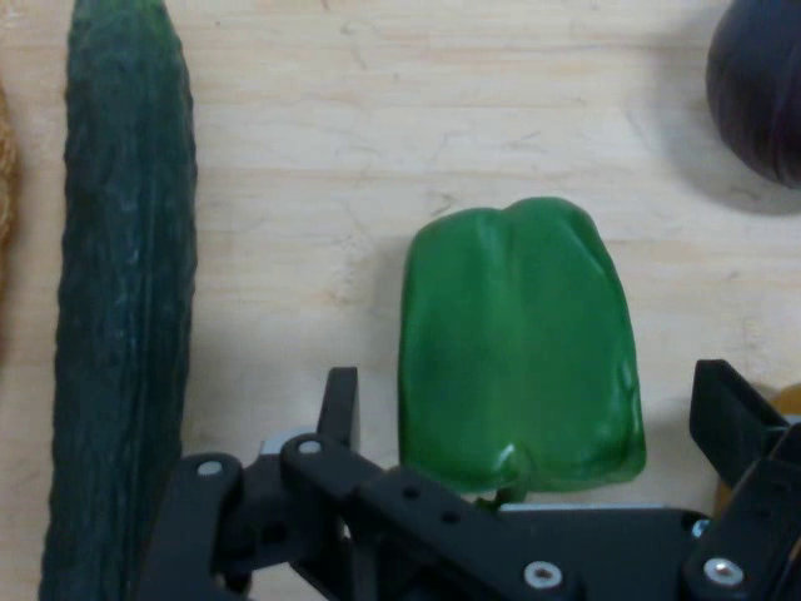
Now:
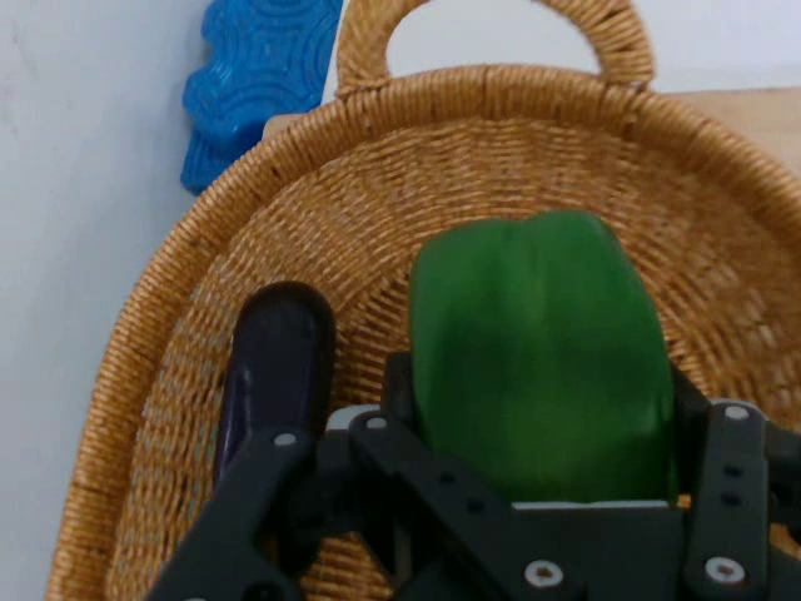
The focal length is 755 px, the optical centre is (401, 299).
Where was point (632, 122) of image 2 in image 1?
out of view
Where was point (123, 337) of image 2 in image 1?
out of view
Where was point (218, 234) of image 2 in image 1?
out of view
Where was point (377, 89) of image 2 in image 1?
out of view
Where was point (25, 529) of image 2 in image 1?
out of view
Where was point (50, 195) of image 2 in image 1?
out of view
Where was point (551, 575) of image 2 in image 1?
on the gripper
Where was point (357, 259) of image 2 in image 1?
out of view
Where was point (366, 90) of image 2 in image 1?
out of view
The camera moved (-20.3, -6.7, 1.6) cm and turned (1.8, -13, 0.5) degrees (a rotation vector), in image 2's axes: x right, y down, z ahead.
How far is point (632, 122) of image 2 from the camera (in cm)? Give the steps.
Same point in image 1: out of view, so can't triangulate
Depth ≈ 25.2 cm
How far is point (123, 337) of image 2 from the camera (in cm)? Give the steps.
Same point in image 1: out of view, so can't triangulate
Depth ≈ 28.0 cm
